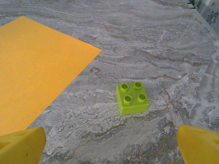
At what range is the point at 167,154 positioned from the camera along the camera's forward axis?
0.14 metres

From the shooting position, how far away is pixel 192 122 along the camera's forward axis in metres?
0.16

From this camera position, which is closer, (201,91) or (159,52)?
(201,91)

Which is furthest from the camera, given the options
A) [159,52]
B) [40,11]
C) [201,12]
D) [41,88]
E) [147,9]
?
[201,12]

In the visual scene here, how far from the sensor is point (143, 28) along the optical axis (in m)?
0.27

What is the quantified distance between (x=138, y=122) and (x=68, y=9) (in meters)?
0.29

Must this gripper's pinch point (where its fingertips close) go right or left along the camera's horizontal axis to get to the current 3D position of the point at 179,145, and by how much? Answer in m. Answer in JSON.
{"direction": "right", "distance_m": 0.047}

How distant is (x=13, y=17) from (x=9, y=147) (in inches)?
12.01

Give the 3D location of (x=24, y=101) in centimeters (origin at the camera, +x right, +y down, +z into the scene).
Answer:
(-10.4, 2.4, 16.3)

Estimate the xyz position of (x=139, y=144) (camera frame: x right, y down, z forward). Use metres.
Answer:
(0.031, 0.066, 0.140)

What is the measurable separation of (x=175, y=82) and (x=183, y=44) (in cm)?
9.6

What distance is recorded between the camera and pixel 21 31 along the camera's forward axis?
245mm

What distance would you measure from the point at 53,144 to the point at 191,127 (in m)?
0.13

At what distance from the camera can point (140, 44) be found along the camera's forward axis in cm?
23.7

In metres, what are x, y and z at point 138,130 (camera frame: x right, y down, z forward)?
(0.032, 0.054, 0.148)

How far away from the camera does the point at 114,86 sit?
7.16 inches

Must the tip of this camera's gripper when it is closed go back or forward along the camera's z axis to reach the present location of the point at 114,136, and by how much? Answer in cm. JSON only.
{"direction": "forward", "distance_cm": 5.0}

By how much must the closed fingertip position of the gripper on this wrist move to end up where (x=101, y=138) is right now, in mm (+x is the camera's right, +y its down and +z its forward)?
(-10, 25, 48)

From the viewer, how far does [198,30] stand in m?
0.27

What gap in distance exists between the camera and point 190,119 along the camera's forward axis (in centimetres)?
15.8

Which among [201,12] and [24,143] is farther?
[201,12]

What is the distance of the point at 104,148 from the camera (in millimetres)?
136

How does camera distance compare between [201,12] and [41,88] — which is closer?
[41,88]

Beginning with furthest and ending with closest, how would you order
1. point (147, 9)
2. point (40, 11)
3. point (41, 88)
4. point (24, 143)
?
point (147, 9)
point (40, 11)
point (41, 88)
point (24, 143)

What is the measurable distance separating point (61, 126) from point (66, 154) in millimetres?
30

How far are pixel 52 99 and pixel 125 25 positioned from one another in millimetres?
202

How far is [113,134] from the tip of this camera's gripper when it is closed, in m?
0.06
